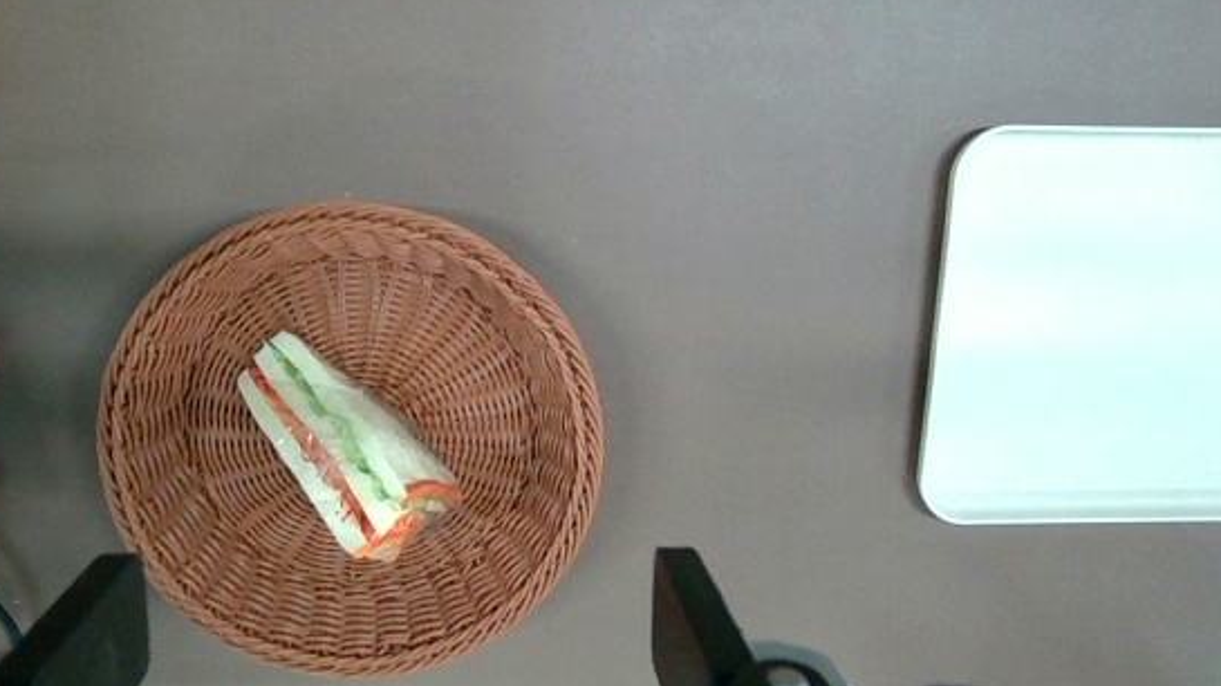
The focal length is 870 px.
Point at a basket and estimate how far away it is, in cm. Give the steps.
Position in the image: (532, 326)
Edge pixels: (97, 440), (603, 440)
Size in the image = 603 - 97 = 506 px
Physical size: about 29.4 cm
Depth = focal length * physical size / size in the image = 870 * 29.4 / 506 = 50.5 cm
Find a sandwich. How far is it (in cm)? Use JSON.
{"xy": [343, 480], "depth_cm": 45.6}
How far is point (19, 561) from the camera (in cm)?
56.6
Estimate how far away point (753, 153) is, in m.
0.540
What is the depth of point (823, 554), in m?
0.593
